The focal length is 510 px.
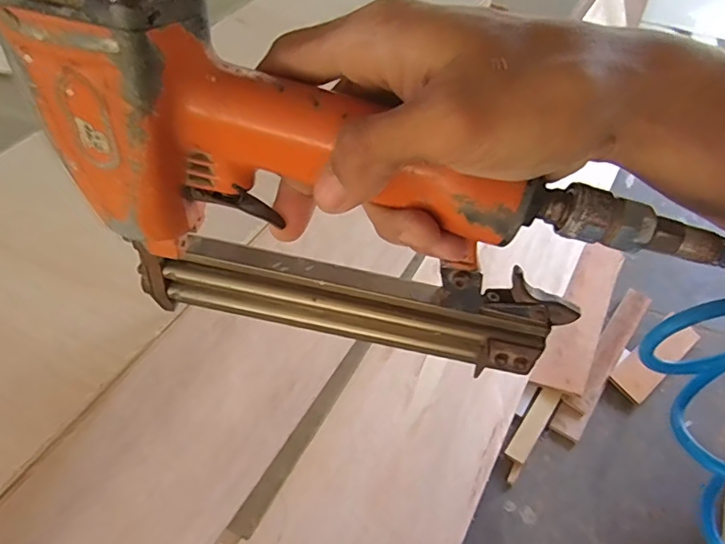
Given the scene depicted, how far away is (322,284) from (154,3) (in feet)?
0.451

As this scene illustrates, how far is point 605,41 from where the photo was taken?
16.7 cm

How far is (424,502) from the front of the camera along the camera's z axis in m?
1.119

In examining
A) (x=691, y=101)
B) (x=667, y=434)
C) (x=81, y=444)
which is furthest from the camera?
(x=667, y=434)

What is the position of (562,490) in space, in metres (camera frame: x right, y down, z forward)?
(0.556, 0.605, 1.361)

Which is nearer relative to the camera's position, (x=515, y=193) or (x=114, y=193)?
(x=515, y=193)

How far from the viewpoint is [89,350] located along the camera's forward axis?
287 millimetres

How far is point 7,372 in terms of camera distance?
275 mm

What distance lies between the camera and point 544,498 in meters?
1.343

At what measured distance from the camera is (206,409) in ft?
1.320

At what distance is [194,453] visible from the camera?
1.390 ft

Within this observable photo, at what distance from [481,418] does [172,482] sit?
1085 mm

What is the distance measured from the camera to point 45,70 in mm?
185

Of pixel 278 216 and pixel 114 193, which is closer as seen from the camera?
pixel 114 193

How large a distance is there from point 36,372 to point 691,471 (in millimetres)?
1680

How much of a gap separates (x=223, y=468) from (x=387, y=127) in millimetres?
432

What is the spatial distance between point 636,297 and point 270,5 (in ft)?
5.190

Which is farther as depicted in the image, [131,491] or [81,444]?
[131,491]

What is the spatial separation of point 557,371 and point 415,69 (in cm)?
151.7

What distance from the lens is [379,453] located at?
0.998m

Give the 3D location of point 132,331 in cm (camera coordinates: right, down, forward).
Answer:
(-13.0, 3.4, 29.6)

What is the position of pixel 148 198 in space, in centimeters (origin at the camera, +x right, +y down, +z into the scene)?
(-8.9, -3.0, 22.0)

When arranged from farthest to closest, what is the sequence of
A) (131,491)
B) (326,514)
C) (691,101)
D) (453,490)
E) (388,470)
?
(453,490)
(388,470)
(326,514)
(131,491)
(691,101)
